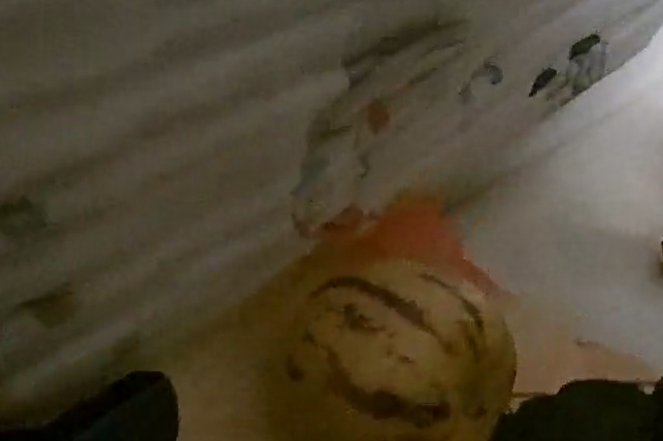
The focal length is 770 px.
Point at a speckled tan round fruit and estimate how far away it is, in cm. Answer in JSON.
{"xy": [396, 380], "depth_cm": 14.2}
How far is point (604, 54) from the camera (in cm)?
24.1
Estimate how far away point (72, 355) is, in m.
0.12
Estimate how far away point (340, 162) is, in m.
0.15
